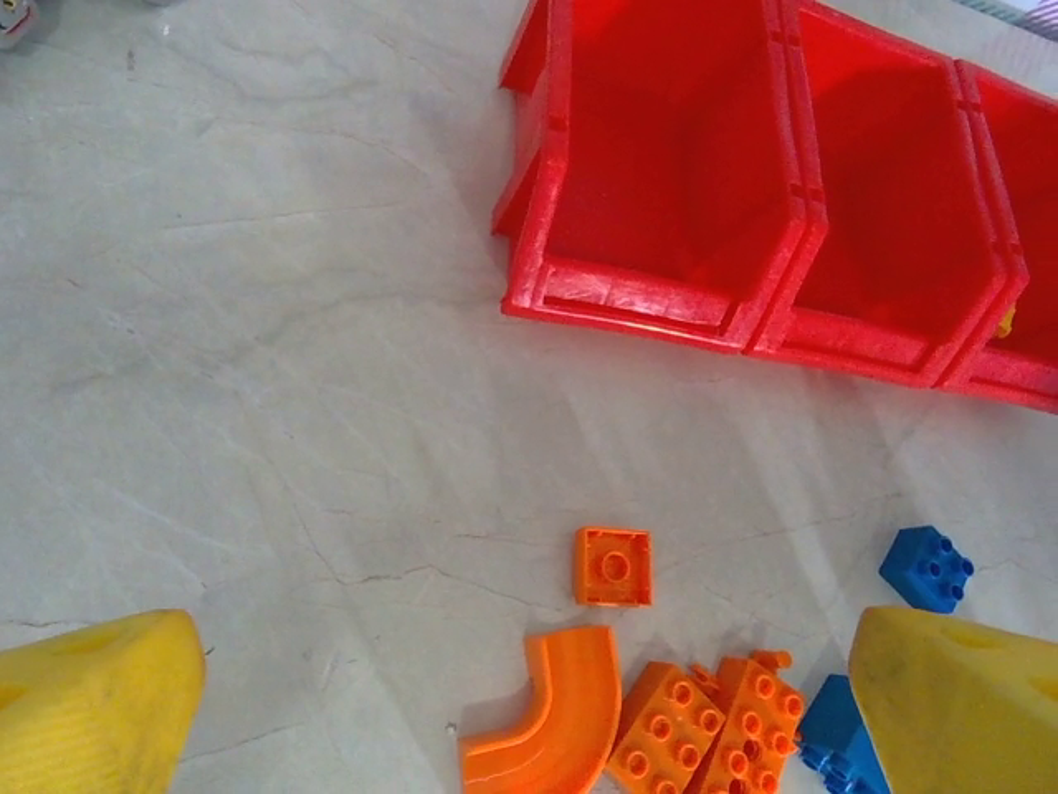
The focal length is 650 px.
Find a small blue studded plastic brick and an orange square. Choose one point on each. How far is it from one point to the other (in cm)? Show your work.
Small blue studded plastic brick: pixel (923, 566), depth: about 31.8 cm
Orange square: pixel (612, 561), depth: about 27.7 cm
Difference in the image plane: about 16.0 cm
Depth difference = 31.8 - 27.7 = 4.1 cm
Distance = sqrt(difference in the image plane^2 + depth difference^2) = sqrt(16.0^2 + 4.1^2) = 16.5 cm
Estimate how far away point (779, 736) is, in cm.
26.6
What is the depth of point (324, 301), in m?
0.28
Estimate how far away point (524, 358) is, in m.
0.30
